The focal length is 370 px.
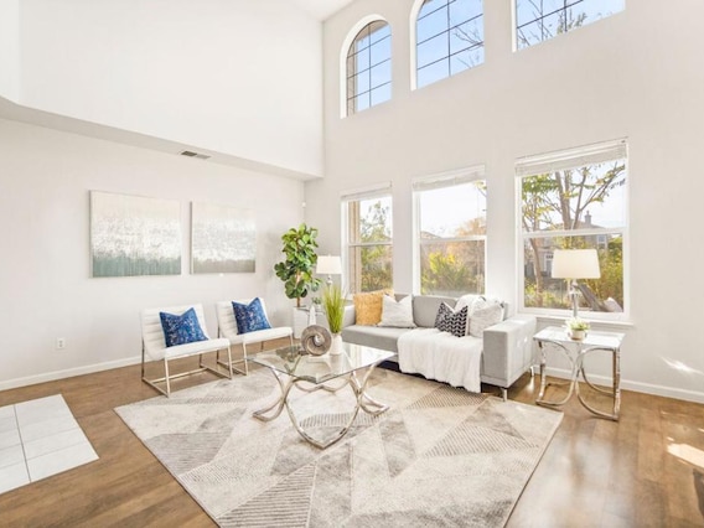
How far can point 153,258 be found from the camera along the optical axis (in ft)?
15.3

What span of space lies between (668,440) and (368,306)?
2.94 meters

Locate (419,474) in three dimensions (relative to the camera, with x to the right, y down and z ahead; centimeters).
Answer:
(40, 123, 216)

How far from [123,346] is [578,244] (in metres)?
5.30

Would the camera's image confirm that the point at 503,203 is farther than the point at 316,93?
No

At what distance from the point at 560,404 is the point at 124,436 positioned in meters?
3.42

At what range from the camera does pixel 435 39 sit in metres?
4.91

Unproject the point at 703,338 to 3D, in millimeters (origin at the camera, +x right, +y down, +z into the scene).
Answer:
(2992, 637, 3101)

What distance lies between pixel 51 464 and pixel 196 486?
1.06 meters

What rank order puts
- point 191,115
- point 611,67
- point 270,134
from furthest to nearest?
point 270,134 > point 191,115 > point 611,67

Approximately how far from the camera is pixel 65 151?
13.3ft

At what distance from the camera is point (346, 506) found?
1881mm

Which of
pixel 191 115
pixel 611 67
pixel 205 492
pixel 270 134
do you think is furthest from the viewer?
pixel 270 134

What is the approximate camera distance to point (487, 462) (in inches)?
88.9

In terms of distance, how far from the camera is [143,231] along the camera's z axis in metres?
4.58

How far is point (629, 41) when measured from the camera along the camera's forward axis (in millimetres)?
3421

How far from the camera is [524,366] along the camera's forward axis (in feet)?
11.8

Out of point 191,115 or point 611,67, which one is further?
point 191,115

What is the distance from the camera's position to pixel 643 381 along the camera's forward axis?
11.1ft

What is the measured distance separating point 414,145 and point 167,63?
125 inches

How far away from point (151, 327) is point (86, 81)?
257cm

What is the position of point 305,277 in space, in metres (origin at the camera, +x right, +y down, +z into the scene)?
(-0.72, 0.20, 5.76)
